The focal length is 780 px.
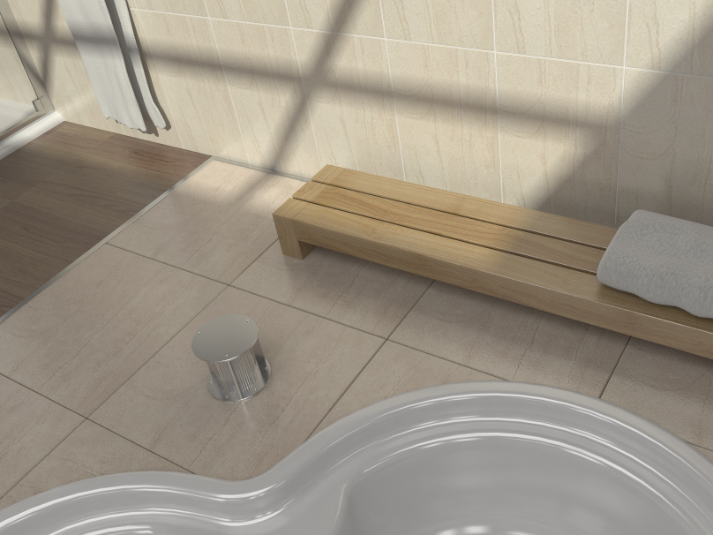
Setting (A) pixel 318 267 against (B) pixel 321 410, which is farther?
(A) pixel 318 267

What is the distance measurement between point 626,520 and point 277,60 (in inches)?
58.5

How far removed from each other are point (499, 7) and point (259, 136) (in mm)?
977

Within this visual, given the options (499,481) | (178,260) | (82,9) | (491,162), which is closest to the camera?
(499,481)

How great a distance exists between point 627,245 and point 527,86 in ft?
1.49

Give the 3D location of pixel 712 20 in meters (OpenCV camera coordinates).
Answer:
(0.69, -0.48, 1.50)

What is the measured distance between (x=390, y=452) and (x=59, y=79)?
203 centimetres

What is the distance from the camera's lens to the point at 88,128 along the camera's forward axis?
9.77ft

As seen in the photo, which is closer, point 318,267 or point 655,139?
point 655,139

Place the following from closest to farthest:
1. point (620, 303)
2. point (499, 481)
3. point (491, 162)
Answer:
point (620, 303)
point (499, 481)
point (491, 162)

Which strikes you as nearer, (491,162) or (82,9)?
(491,162)

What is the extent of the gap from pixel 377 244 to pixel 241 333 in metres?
0.41

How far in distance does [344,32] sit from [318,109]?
288mm

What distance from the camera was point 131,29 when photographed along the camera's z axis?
2460mm

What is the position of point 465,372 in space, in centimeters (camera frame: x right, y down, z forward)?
(24, 23, 173)

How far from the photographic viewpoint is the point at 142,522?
162cm

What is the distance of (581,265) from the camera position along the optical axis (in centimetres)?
173

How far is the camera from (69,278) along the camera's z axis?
2.24 m

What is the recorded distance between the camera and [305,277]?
2074 mm

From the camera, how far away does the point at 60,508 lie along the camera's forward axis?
63.4 inches

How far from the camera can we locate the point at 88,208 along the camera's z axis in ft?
8.26

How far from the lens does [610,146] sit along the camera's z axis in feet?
5.86

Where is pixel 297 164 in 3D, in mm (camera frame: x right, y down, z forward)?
(-183, -321, 2445)
